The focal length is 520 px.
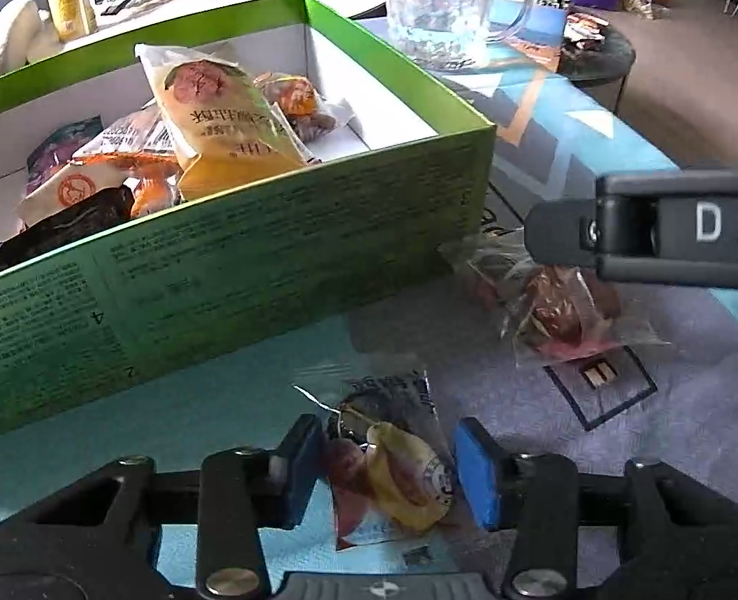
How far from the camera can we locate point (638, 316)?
0.20m

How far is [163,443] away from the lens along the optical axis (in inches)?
6.33

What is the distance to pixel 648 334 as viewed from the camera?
0.19 meters

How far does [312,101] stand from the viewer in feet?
0.88

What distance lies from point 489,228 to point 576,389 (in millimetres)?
88

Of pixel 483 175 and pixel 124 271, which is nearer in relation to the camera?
pixel 124 271

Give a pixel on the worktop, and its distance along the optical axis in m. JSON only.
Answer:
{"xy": [87, 439], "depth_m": 0.161}

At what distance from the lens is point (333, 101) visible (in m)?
0.30

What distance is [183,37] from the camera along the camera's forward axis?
0.27 metres

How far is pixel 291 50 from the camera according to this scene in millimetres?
311

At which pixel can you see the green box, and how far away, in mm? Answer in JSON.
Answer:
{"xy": [217, 287], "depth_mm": 162}

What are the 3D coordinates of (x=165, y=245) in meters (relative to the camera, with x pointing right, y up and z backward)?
(-0.058, 0.016, -0.141)

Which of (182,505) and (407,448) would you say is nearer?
(182,505)

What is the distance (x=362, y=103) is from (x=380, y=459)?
0.20 metres

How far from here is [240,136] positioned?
0.16 m

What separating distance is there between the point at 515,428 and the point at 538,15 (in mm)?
769

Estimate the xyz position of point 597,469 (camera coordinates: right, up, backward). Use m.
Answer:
(0.074, -0.055, -0.152)

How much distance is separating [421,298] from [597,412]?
7.9cm

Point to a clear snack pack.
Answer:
(395, 468)

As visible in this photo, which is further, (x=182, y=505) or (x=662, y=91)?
(x=662, y=91)
